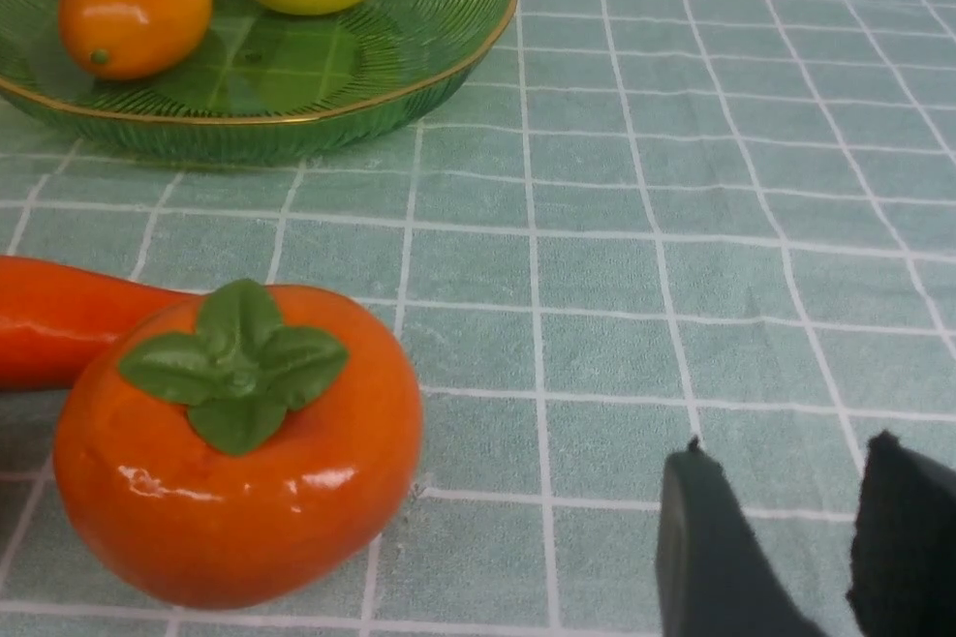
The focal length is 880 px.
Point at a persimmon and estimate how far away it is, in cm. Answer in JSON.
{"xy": [238, 430], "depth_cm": 19.5}
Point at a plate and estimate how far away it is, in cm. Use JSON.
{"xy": [294, 86], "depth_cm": 41.4}
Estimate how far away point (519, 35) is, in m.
0.47
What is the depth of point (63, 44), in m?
0.38
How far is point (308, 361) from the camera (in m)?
0.21
